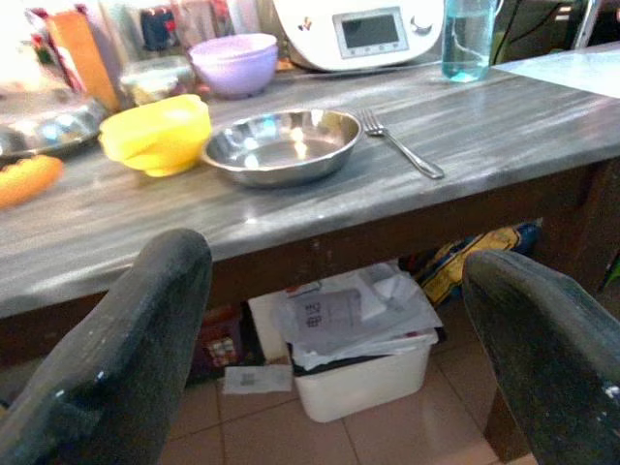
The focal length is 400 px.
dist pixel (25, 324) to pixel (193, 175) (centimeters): 18.9
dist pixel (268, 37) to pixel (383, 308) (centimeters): 54.6
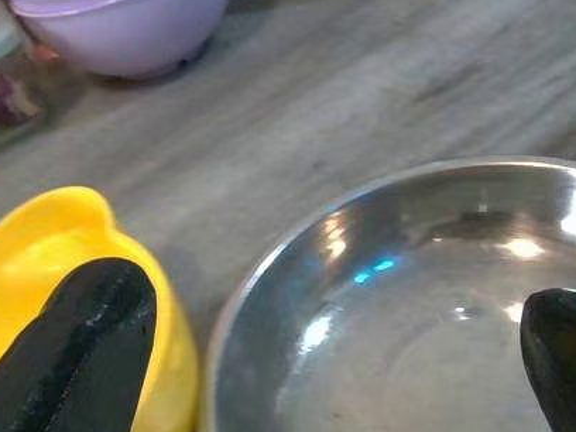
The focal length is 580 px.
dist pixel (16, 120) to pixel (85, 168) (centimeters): 7.9
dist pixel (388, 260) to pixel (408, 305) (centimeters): 1.7
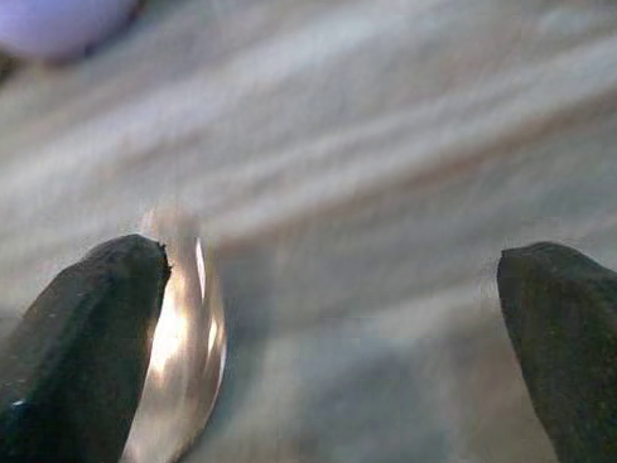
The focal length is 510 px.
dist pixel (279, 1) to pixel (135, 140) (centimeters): 9.1
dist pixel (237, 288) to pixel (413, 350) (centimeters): 4.7
